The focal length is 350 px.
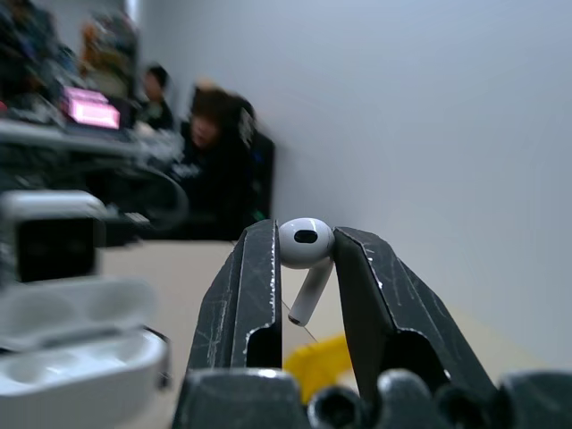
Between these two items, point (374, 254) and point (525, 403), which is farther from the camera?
point (374, 254)

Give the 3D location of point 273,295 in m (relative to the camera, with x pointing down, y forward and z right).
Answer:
(0.014, 0.062, -0.001)

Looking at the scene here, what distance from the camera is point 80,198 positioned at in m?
0.194

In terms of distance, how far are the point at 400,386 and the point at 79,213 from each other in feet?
0.624

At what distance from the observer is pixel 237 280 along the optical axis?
0.066m

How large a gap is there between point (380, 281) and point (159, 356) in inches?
4.49

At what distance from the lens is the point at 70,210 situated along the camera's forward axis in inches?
7.38

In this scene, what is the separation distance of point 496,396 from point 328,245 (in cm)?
5.5

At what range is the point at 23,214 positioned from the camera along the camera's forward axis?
6.94 inches

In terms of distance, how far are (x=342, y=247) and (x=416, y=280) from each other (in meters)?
0.025

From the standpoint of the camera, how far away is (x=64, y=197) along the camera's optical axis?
191 millimetres

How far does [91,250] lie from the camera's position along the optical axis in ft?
0.641

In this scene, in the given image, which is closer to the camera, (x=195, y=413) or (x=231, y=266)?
(x=195, y=413)

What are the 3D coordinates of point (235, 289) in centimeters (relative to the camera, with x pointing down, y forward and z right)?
(1.4, 6.4, -0.8)

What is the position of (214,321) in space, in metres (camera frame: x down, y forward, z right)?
(0.018, 0.059, -0.011)

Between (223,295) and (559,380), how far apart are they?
0.165ft

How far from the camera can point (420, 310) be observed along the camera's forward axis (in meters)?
0.061

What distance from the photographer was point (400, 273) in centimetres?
6.8

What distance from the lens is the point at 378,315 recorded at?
0.203 feet

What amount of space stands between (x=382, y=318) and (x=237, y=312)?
0.082ft
